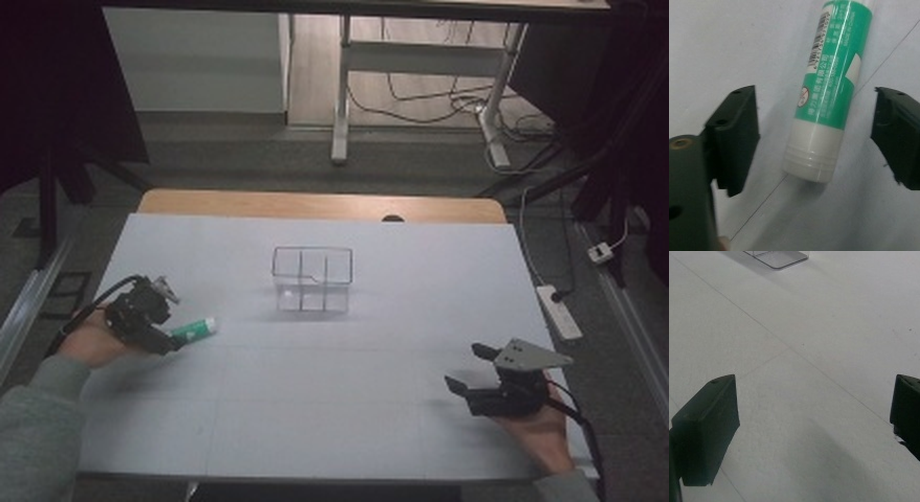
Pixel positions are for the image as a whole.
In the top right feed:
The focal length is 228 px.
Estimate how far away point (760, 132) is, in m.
0.123
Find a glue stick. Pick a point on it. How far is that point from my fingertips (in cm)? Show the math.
Where the fingertips would meet: at (810, 115), depth ≈ 10.8 cm
Glue stick: at (829, 89), depth ≈ 10.0 cm
Forward = object depth - fingertip depth = 10.0 - 10.8 = -0.8 cm
Right of the fingertips ≈ 0.8 cm
Down from the fingertips ≈ -1.1 cm
Distance = sqrt(forward^2 + right^2 + down^2) = sqrt((-0.8)^2 + 0.8^2 + (-1.1)^2) = 1.6 cm
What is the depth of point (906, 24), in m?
0.119
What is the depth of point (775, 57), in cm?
12.3
